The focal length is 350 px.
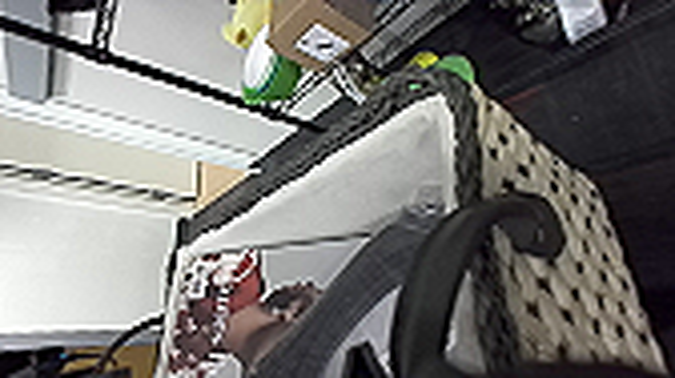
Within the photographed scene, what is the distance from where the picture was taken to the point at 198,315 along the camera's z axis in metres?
0.35

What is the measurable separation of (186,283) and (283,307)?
0.12 meters

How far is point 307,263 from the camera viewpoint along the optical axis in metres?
0.31

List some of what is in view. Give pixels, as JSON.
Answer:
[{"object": "loop handle", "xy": [472, 263]}]

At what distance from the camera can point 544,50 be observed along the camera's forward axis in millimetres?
317

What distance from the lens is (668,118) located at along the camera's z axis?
238mm

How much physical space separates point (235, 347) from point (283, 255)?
0.10 m

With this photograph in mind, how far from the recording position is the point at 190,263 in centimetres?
36.5

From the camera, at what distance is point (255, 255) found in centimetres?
33.8

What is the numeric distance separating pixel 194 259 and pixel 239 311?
0.08 metres

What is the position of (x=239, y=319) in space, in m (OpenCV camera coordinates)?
(-0.084, 0.120, 0.331)

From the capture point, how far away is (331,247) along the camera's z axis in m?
0.30

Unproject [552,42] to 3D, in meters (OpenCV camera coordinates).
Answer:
(0.201, -0.135, 0.312)

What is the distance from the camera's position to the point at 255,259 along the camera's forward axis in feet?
1.11

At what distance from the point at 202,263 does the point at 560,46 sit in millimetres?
394
